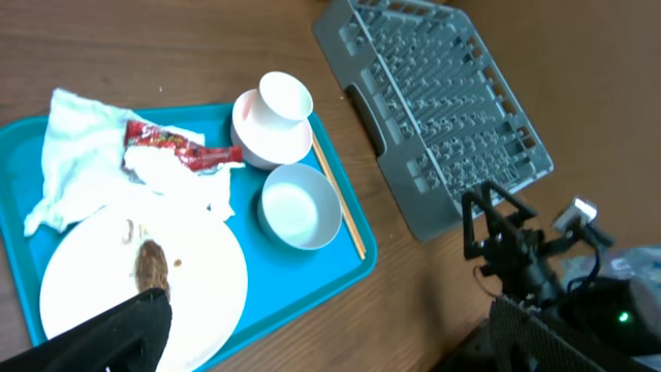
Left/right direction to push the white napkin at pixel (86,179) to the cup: right.
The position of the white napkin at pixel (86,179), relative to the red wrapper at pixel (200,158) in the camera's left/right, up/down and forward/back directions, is 97 mm to the left, 26 mm down and 58 mm back.
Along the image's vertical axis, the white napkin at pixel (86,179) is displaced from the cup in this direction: down.
